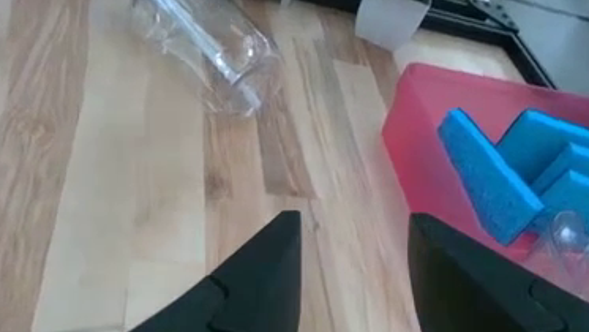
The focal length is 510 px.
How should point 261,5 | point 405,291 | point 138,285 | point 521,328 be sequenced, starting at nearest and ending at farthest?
point 521,328 → point 138,285 → point 405,291 → point 261,5

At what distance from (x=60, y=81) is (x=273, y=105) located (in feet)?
0.550

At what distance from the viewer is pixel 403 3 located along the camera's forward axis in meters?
0.509

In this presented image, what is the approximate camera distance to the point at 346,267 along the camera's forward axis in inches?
13.87

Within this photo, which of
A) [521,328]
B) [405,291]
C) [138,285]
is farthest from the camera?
[405,291]

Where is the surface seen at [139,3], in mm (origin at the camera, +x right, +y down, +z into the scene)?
(-126, -132, 417)

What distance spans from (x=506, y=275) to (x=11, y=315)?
0.871 feet

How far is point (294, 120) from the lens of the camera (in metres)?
0.437

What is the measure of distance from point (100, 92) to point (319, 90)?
0.193m

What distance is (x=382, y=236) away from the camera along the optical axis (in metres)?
0.382

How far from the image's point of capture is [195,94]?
420 mm

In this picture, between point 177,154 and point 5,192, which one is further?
point 177,154

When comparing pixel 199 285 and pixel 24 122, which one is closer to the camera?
pixel 199 285

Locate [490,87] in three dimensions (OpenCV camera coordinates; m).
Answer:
(0.176, -0.070, 0.455)

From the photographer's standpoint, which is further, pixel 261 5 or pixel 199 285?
pixel 261 5

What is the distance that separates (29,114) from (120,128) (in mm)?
60

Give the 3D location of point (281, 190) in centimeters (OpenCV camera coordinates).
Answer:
(-0.9, 1.8, 38.0)

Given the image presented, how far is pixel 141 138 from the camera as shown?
14.61 inches

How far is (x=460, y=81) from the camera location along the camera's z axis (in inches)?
17.40

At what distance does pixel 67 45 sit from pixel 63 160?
123 millimetres

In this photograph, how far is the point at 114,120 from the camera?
0.373 metres

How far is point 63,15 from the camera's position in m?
0.433

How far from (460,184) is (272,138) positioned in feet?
0.499
